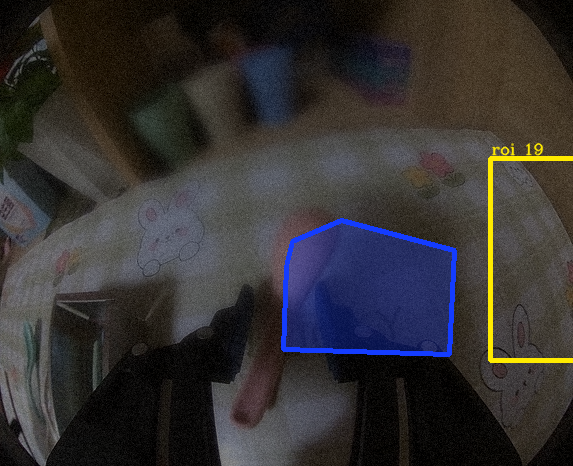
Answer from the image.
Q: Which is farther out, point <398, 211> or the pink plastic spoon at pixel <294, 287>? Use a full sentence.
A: Out of point <398, 211> and the pink plastic spoon at pixel <294, 287>, the one further from the camera is point <398, 211>.
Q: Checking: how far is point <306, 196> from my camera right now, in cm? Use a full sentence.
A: Point <306, 196> is at a depth of 17.3 cm.
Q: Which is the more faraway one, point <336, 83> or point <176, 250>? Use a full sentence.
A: Of point <336, 83> and point <176, 250>, the more remote from the camera is point <336, 83>.
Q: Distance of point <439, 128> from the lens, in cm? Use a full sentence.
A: The camera is separated from point <439, 128> by 23.2 cm.
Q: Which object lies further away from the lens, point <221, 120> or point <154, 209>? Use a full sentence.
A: From the camera's viewpoint, the farther of point <221, 120> and point <154, 209> is point <221, 120>.
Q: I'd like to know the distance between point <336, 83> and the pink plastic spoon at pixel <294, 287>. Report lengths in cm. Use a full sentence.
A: The real-world distance between point <336, 83> and the pink plastic spoon at pixel <294, 287> is approximately 42.5 cm.
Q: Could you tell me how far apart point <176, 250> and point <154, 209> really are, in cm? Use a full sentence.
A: The actual distance between point <176, 250> and point <154, 209> is close to 6.6 cm.
